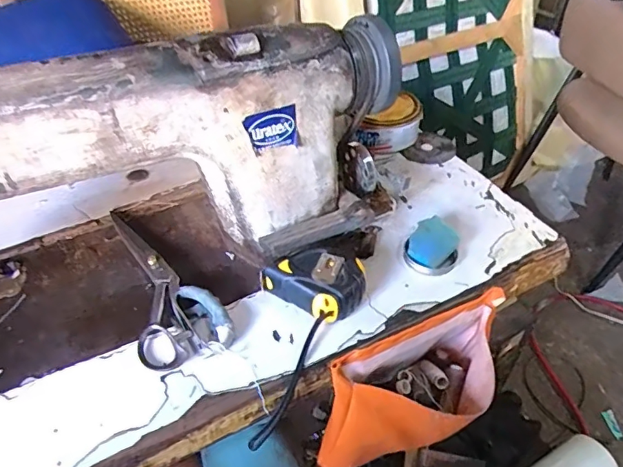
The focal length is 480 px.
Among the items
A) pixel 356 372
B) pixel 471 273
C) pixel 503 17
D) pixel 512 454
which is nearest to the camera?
pixel 356 372

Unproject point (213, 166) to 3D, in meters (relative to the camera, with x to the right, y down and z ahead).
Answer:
(-0.092, -0.062, 0.450)

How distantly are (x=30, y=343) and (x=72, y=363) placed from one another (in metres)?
0.06

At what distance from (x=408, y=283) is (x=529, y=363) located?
0.97 metres

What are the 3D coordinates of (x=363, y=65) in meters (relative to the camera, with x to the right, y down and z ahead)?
(0.048, -0.157, 0.456)

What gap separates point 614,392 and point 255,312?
1.19 meters

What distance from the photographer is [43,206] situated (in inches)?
22.94

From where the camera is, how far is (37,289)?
18.95 inches

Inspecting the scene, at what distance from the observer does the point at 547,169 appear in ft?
6.33

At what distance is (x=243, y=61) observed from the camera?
1.252 ft

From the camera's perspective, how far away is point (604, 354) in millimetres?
1327

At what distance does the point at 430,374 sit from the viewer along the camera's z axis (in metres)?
0.53

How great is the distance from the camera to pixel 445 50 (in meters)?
1.55

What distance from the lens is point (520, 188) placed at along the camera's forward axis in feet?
6.12

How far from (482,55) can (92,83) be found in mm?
1565

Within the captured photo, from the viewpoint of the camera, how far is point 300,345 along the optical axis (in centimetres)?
43.1

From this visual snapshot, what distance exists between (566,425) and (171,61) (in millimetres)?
1232

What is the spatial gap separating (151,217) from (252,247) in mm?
160

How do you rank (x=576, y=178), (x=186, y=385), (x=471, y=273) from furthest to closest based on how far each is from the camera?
(x=576, y=178) > (x=471, y=273) > (x=186, y=385)

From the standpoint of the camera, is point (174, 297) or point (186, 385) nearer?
point (186, 385)

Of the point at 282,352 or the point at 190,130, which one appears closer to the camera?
the point at 190,130

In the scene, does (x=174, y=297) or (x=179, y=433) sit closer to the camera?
(x=179, y=433)

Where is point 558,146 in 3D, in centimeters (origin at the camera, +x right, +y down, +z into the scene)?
(96.2, -33.8, 191.0)
